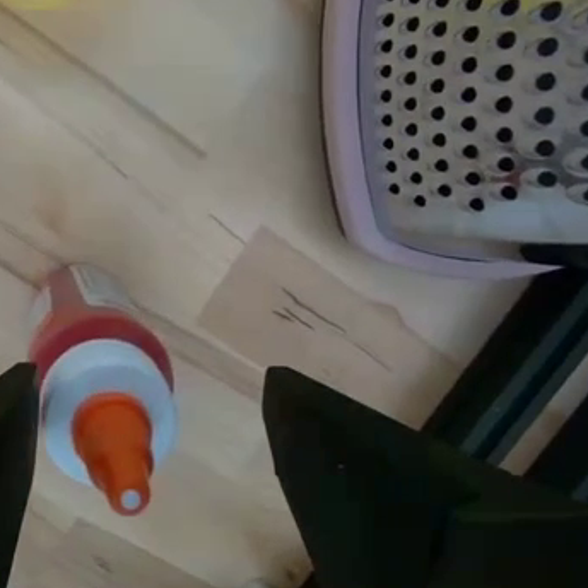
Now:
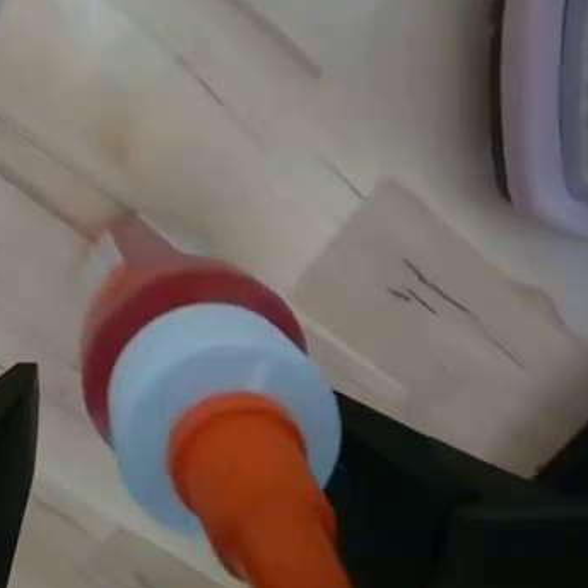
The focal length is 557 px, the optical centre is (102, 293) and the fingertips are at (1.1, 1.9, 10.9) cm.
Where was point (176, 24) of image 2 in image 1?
[94, 125]
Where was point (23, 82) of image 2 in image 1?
out of view
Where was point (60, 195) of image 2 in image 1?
[11, 256]
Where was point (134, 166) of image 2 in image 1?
[67, 230]
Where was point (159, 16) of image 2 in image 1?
[80, 119]
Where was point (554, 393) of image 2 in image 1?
[413, 384]
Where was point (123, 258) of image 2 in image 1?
[52, 307]
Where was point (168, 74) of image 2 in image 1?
[90, 162]
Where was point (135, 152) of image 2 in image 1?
[67, 220]
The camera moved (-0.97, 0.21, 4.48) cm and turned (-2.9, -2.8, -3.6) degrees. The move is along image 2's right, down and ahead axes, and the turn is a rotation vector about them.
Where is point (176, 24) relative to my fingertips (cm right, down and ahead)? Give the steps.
Match in image 1: (94, 125)
Lens distortion: small
Corrected for the turn = (94, 125) rotated by (2.9, 2.8, 3.6) degrees = (133, 94)
Shift in y = 94 − 24 = 70 px
Pixels from centre = 94 − 293 = -199 px
Depth = (focal length × move down − pixels from centre × move ahead) ÷ shift = (557 × 0.21 − (-199) × 4.48) ÷ 70 = (116.97 − (-891.52)) ÷ 70 = 1008.49 ÷ 70 = 14.4 cm
Right of the camera = (x − centre x) × depth ÷ focal length = (176 − 102) × 14.4 ÷ 557 = 1.9 cm
Down from the camera = (y − centre y) × depth ÷ focal length = (24 − 293) × 14.4 ÷ 557 = -7.0 cm
From the fingertips = (right, down, depth) − fingertips = (1.9, -7.0, 14.4) − (1.1, 1.9, 10.9) = (0.8, -8.9, 3.5) cm
Between the fingers? no
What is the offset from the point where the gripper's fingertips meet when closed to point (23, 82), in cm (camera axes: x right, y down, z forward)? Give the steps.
Match in image 1: out of view, so can't triangulate
Depth by eye ≈ 14.6 cm
Right of the camera = (x − centre x) × depth ÷ focal length = (23 − 102) × 14.6 ÷ 557 = -2.1 cm
Down from the camera = (y − centre y) × depth ÷ focal length = (82 − 293) × 14.6 ÷ 557 = -5.5 cm
From the fingertips = (right, down, depth) − fingertips = (-2.1, -5.5, 14.6) − (1.1, 1.9, 10.9) = (-3.2, -7.4, 3.7) cm
Between the fingers? no
